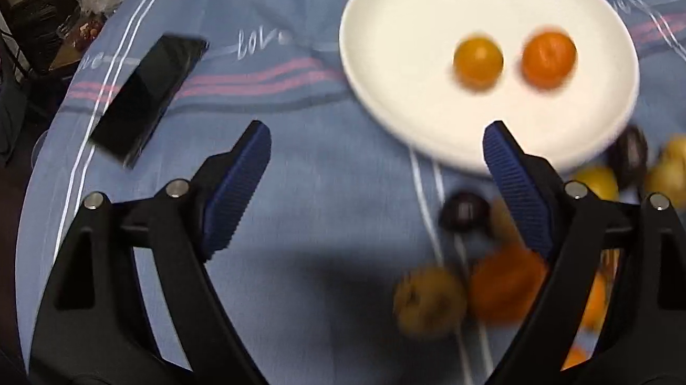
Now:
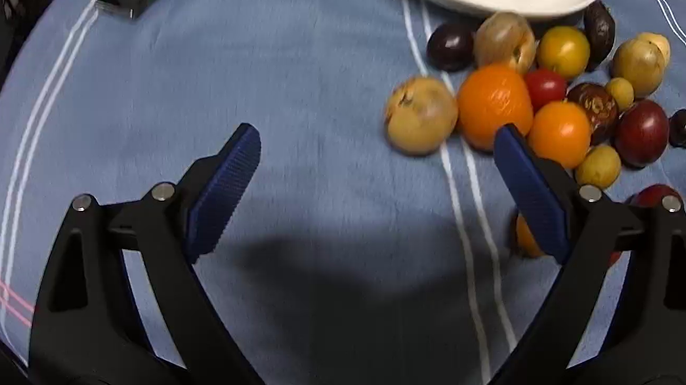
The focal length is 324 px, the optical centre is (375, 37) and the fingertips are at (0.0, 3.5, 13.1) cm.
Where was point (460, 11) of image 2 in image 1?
[473, 171]
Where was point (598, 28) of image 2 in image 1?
[630, 160]
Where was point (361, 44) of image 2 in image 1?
[364, 216]
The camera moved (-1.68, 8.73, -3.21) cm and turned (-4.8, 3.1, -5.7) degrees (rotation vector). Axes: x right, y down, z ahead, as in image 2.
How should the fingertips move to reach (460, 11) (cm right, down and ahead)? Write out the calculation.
In image 1: (473, 171)
Lens distortion: too large to triangulate
Depth ≈ 21.9 cm
Right of the camera ≈ 5.9 cm
Down from the camera ≈ -1.8 cm
Offset = (right, down, depth) - fingertips = (5.9, -1.8, 21.9) - (0.0, 3.5, 13.1) = (5.9, -5.3, 8.8) cm
If I closed now, would that point be between the fingertips? no
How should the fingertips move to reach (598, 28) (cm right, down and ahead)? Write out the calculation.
In image 1: (630, 160)
Lens distortion: too large to triangulate
Depth ≈ 19.0 cm
Right of the camera ≈ 15.9 cm
Down from the camera ≈ -0.6 cm
Offset = (right, down, depth) - fingertips = (15.9, -0.6, 19.0) - (0.0, 3.5, 13.1) = (15.9, -4.1, 5.9) cm
If I closed now, would that point be between the fingertips? no
